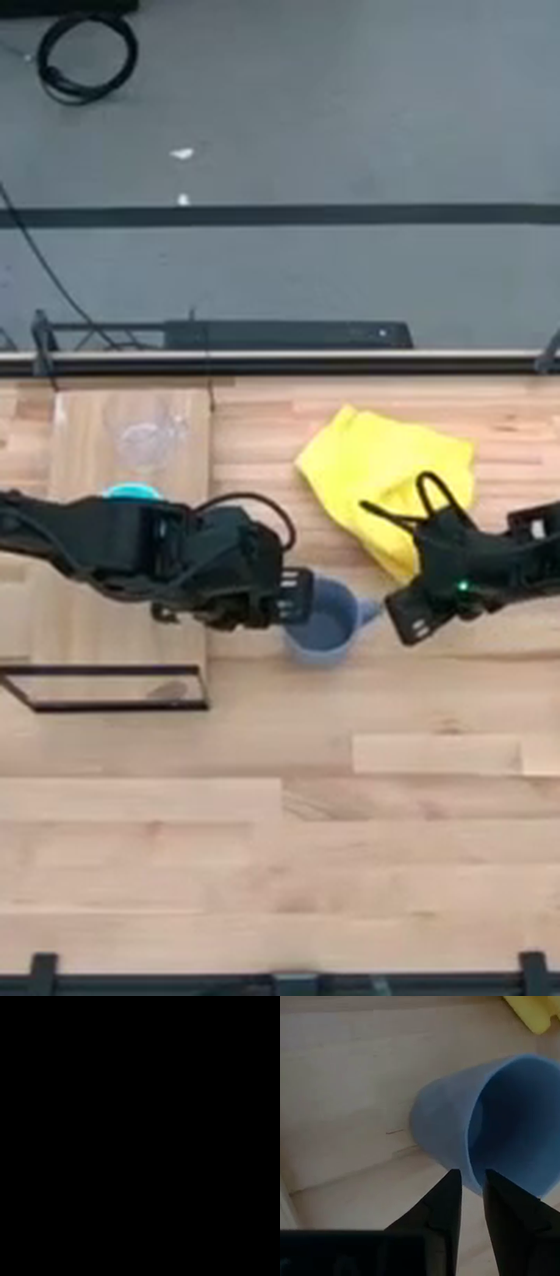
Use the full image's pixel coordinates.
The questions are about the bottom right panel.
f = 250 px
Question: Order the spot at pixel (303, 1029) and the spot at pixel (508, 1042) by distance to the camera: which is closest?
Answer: The spot at pixel (303, 1029).

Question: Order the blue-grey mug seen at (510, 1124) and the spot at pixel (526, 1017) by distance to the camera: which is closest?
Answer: The blue-grey mug seen at (510, 1124).

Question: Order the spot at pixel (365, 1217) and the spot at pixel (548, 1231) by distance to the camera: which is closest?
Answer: The spot at pixel (548, 1231).

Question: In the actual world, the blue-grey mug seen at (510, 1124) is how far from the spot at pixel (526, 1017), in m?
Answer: Approximately 0.115 metres.

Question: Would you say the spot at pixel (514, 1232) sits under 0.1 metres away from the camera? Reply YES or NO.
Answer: YES.

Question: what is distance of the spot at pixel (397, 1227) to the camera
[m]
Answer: Approximately 0.061 metres.

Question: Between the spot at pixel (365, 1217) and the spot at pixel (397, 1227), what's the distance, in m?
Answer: Approximately 0.167 metres.

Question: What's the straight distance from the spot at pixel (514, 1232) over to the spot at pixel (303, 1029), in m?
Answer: Approximately 0.179 metres.

